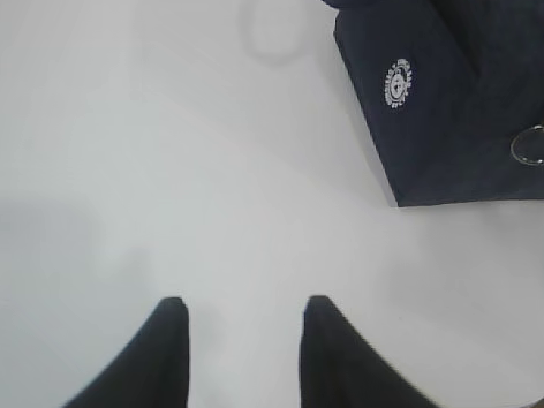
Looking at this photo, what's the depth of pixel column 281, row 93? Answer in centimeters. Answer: about 49.7 cm
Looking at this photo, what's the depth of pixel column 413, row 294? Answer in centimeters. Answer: about 38.5 cm
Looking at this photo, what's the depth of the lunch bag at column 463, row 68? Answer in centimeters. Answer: about 33.0 cm
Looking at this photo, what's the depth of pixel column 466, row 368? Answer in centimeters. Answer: about 35.6 cm
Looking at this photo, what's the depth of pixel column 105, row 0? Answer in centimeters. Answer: about 58.1 cm
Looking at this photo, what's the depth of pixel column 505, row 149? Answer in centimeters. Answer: about 36.0 cm
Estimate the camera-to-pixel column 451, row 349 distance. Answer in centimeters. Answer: about 36.3 cm
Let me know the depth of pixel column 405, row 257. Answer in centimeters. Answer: about 40.0 cm
